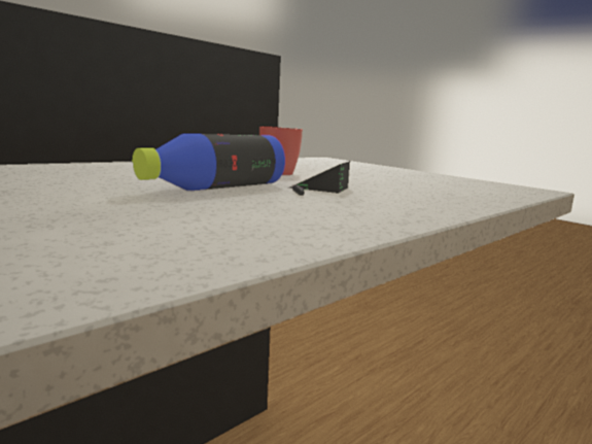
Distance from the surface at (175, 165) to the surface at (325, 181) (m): 0.164
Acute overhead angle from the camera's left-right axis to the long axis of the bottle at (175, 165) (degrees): 45
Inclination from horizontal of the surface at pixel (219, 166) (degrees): 88
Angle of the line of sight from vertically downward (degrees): 76
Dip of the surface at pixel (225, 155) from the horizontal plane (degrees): 69
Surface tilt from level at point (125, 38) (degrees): 90
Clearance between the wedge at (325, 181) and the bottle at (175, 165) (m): 0.015
